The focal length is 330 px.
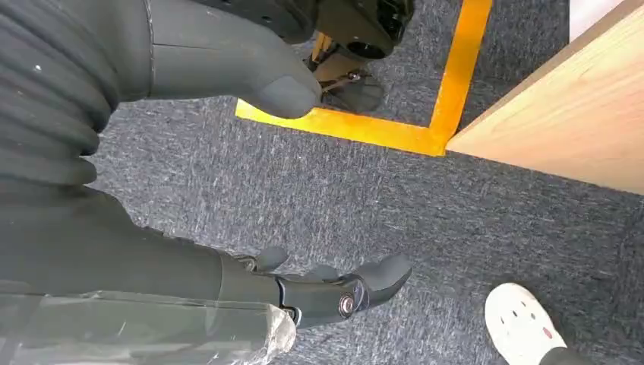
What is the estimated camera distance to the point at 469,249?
29.00 inches

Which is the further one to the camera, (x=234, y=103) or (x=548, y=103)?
(x=234, y=103)

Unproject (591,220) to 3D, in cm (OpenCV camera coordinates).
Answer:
(57.6, 7.5, 69.5)

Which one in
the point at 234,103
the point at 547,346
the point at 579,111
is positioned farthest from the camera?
the point at 234,103

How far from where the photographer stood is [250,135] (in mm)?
817

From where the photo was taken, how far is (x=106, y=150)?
0.870 metres

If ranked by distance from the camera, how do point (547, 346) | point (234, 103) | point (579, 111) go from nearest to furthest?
point (579, 111) < point (547, 346) < point (234, 103)

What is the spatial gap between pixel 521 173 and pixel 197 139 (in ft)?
2.535

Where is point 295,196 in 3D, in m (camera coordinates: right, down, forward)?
(-0.067, 0.028, 0.800)

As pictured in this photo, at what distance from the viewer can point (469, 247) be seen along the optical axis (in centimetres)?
73.7

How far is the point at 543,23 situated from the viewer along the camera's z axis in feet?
2.332

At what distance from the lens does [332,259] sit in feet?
2.578

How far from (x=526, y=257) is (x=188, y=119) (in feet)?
2.840

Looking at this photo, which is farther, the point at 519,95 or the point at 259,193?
the point at 259,193

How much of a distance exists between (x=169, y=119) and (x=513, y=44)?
841 millimetres

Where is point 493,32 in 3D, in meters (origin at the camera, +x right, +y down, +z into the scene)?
(0.380, -0.340, 0.726)

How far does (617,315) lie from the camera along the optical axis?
689 mm

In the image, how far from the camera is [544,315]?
67.1 centimetres

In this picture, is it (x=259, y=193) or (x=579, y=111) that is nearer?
(x=579, y=111)

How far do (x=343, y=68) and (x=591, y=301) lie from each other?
71.8 centimetres

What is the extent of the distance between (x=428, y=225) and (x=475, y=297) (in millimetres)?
191

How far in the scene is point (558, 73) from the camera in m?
0.268

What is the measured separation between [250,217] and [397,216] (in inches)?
14.08
